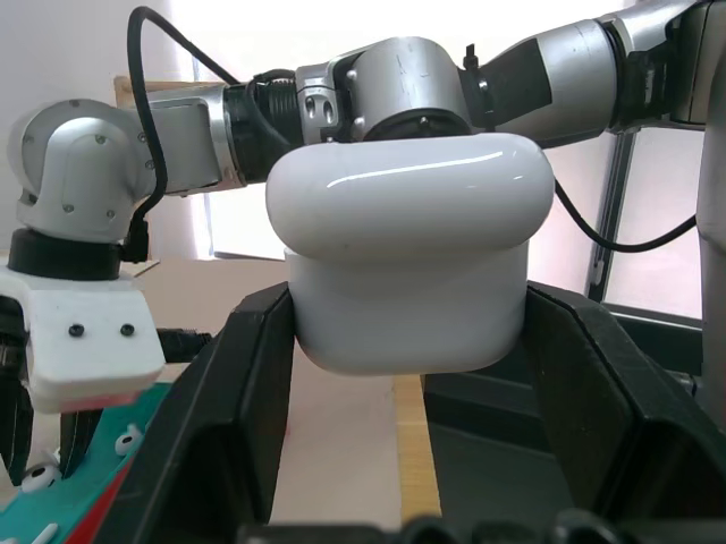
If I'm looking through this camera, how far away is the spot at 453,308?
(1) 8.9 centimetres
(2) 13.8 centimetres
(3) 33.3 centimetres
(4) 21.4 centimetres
1
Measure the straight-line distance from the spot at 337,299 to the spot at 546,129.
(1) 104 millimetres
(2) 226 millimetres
2
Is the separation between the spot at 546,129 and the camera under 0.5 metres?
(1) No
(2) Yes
2
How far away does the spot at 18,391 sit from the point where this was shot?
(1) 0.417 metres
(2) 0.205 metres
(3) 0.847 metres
2
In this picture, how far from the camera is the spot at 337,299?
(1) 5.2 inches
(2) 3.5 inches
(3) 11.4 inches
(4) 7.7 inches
2
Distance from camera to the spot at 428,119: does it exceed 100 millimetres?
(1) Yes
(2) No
1
